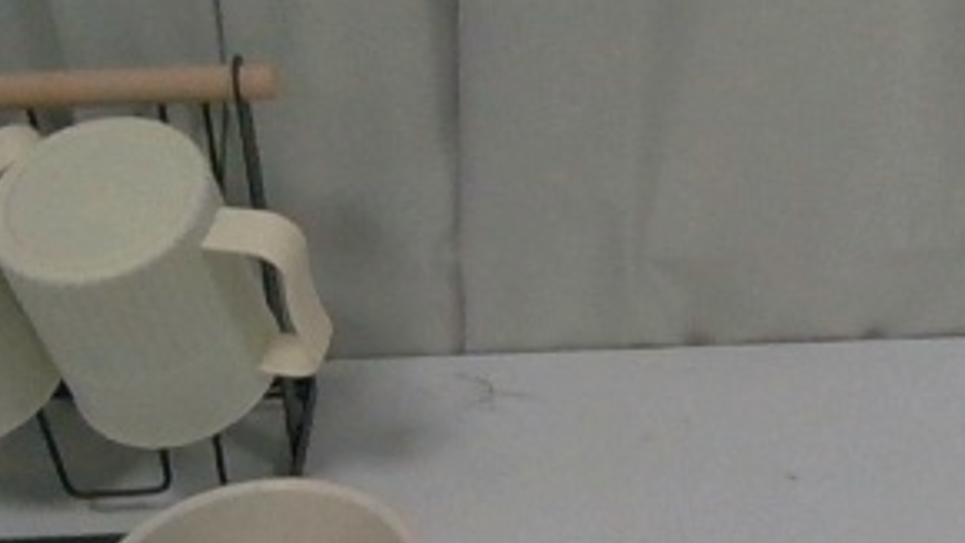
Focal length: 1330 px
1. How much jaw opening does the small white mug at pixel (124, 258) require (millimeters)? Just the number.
86
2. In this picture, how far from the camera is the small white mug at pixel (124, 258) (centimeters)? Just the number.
42.6
